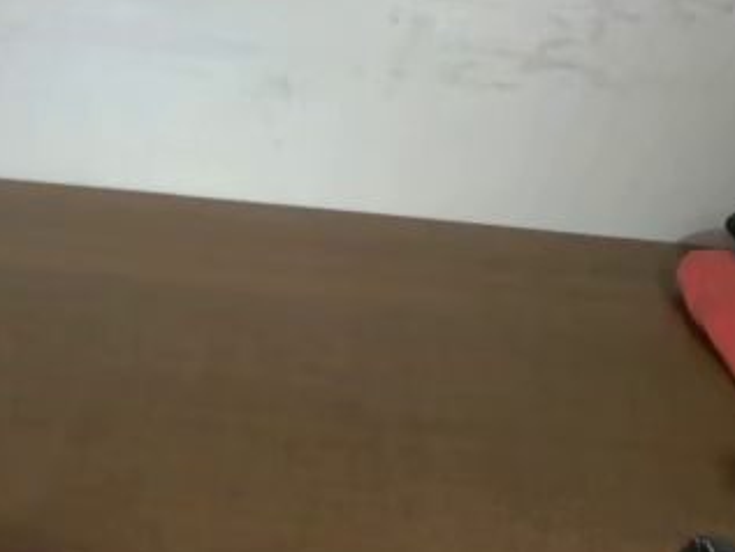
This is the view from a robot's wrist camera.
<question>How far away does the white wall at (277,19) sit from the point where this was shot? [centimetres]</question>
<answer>56.3 cm</answer>
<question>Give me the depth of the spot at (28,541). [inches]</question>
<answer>11.8 in</answer>
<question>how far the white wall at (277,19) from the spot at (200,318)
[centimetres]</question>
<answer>24.3 cm</answer>
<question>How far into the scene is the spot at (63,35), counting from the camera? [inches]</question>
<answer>22.4 in</answer>
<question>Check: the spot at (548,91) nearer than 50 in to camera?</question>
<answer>Yes</answer>
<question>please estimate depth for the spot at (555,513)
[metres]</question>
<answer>0.349 m</answer>
